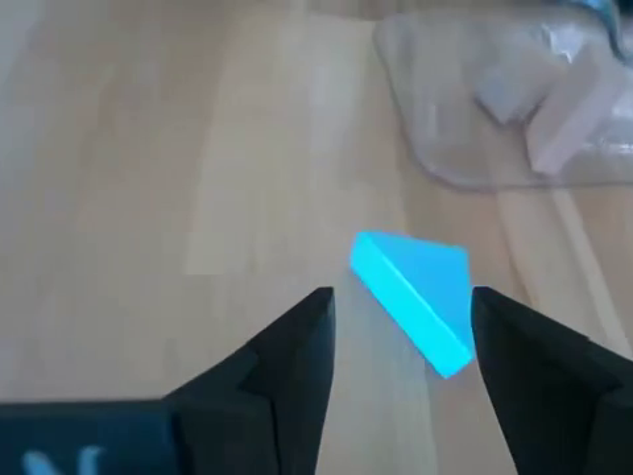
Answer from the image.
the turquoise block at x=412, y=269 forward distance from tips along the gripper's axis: 4 centimeters
